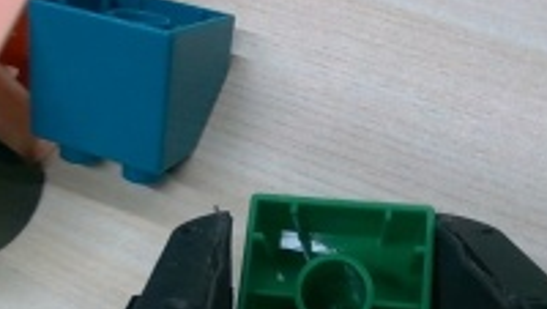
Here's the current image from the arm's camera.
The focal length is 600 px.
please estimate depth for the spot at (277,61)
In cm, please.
14.4 centimeters from the camera.
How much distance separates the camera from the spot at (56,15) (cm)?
Close to 11.8 centimeters.
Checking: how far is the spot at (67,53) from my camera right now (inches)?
Estimated at 4.7 inches.
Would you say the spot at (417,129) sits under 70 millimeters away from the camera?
No.
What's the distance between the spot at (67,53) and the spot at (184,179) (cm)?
Around 3.6 centimeters.
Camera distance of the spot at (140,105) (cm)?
I'd estimate 11.9 centimeters.
